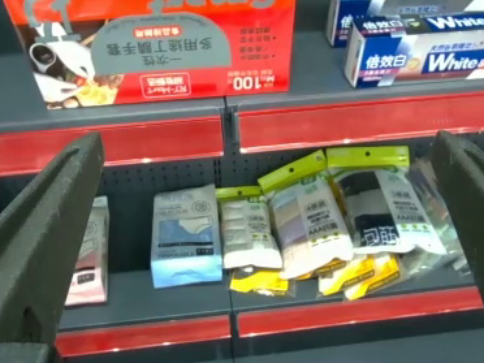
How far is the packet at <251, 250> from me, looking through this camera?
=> ~77.0 cm
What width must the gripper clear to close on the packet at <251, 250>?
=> ~9.1 cm
